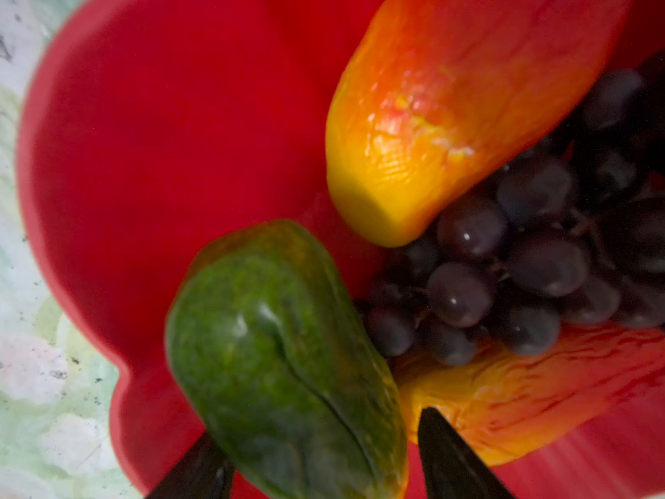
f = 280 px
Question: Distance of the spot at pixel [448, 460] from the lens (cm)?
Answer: Somewhere near 6.7 centimetres.

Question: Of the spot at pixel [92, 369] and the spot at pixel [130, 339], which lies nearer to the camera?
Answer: Closer: the spot at pixel [130, 339]

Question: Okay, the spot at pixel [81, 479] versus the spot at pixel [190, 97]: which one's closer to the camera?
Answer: the spot at pixel [190, 97]

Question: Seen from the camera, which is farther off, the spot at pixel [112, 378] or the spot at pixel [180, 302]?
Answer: Looks like the spot at pixel [112, 378].

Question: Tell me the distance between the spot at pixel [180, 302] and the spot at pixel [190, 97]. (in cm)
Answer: Approximately 4.3 centimetres.

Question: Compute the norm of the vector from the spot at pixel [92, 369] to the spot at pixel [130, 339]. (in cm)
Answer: Estimated: 8.9 centimetres.

